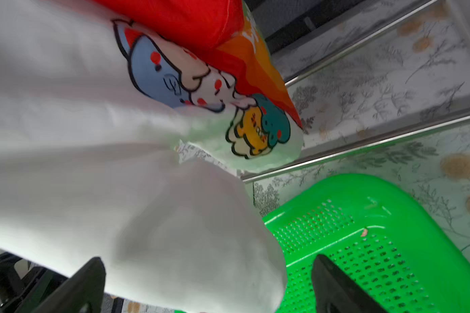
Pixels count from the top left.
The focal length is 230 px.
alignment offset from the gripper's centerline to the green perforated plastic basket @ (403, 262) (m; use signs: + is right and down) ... +0.223, +0.142
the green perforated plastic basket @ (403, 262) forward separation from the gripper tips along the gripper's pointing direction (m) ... 0.111
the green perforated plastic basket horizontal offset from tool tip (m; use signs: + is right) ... +0.223
